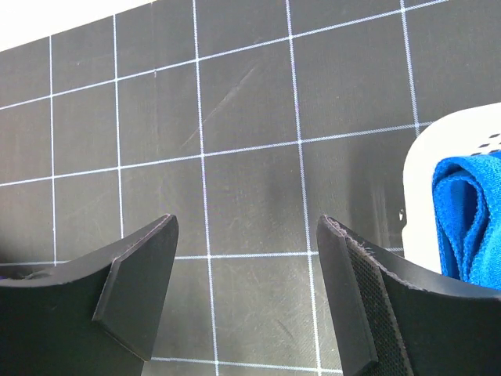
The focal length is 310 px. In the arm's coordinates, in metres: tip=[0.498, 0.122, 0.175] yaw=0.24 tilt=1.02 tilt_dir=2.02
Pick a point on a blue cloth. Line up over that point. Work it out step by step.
Blue cloth: pixel (466, 182)
Where the gripper would land: (298, 223)
Error right in the picture ≈ 0.117 m
Error up in the picture ≈ 0.026 m
Picture right, in the arm's axes = (cos(yaw), sin(yaw)) = (cos(0.24), sin(0.24)) = (0.971, 0.238)
Picture up, in the arm's axes = (-sin(yaw), cos(yaw)) = (-0.238, 0.971)
Move = error right · picture right + error up · picture up = 0.117 · (0.971, 0.238) + 0.026 · (-0.238, 0.971) = (0.107, 0.053) m
Goal = tip + move = (0.498, 0.122) + (0.107, 0.053) = (0.605, 0.175) m
Length of the move = √(0.107² + 0.053²) = 0.119 m
Lined up already (within 0.02 m)? 0.119 ≥ 0.02, so no
